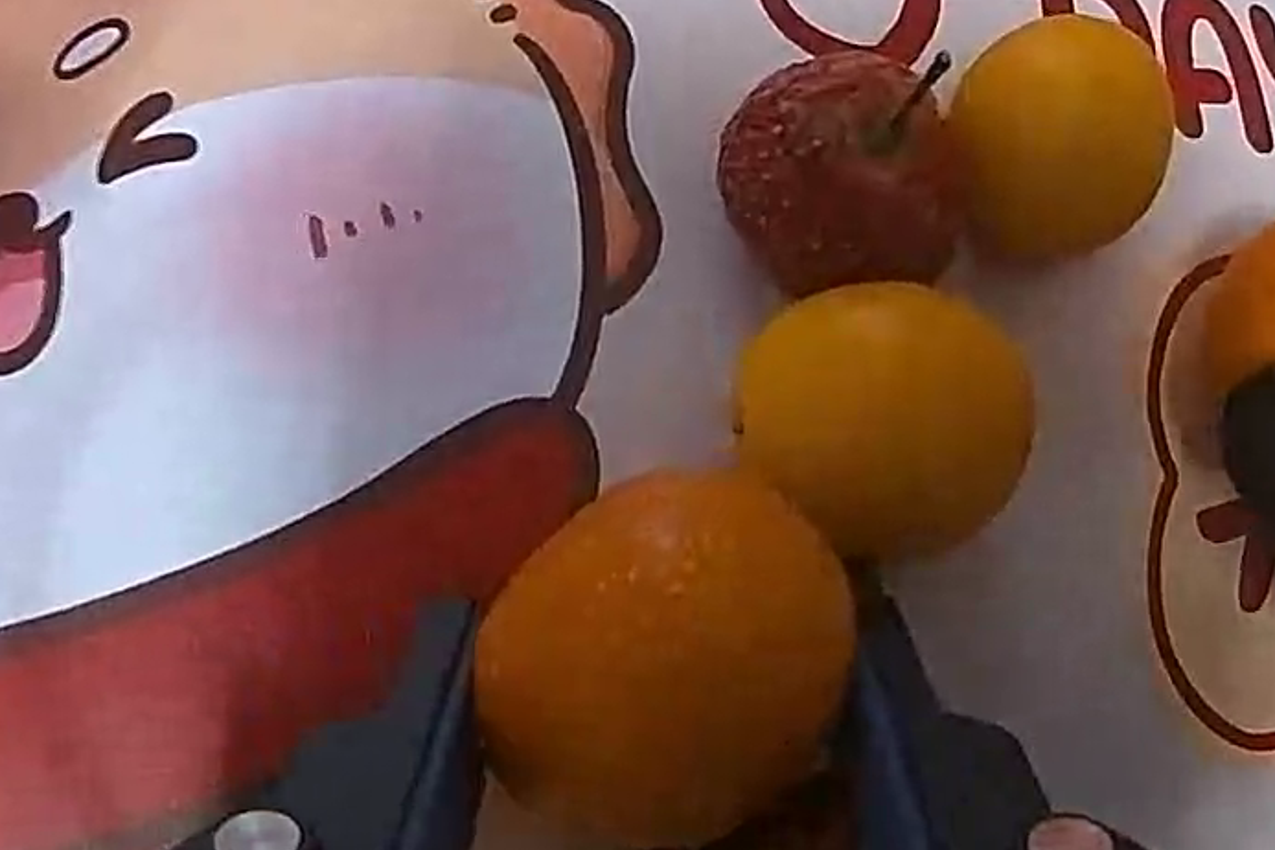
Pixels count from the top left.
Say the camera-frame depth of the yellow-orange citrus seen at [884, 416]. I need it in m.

Roughly 0.119 m

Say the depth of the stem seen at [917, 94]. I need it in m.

Roughly 0.136 m

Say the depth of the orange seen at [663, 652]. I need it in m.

Roughly 0.098 m

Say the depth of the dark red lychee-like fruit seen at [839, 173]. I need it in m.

Roughly 0.131 m

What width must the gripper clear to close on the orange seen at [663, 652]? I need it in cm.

Roughly 3.8 cm

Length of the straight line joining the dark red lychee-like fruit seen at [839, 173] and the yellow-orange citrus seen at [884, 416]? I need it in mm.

Roughly 31 mm

